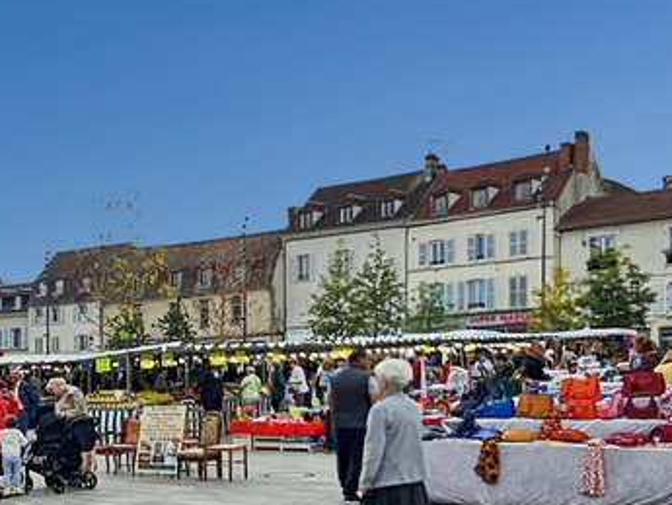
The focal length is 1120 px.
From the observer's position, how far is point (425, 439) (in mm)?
12738

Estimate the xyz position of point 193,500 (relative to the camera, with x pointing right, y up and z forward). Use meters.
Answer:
(-1.73, -2.95, 13.23)

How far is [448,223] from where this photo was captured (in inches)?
2178

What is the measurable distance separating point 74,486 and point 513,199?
4119 cm

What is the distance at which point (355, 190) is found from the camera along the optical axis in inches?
2476

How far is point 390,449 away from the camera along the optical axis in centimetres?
784

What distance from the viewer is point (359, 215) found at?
197ft

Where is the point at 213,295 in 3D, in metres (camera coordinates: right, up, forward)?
(-7.13, -2.44, 63.16)

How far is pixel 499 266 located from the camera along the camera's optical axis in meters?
53.1

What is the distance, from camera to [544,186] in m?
53.0

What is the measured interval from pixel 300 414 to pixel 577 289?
89.4 feet

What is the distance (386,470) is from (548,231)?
147 feet

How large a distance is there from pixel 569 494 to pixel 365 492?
4.08 m

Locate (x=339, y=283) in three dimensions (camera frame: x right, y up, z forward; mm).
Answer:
(-134, -1551, 55824)

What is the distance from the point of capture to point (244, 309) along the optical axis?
59066 millimetres

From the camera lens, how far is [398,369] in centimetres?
807
